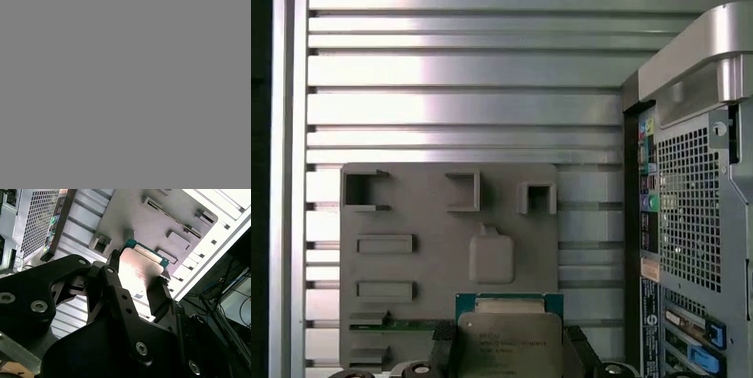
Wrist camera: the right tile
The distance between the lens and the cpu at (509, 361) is 15.1 cm.
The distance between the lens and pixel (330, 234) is 37.8 cm.
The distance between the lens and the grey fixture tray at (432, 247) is 37.5 cm.
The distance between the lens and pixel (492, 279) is 23.9 cm.
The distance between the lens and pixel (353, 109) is 38.3 cm.
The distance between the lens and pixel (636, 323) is 37.3 cm.
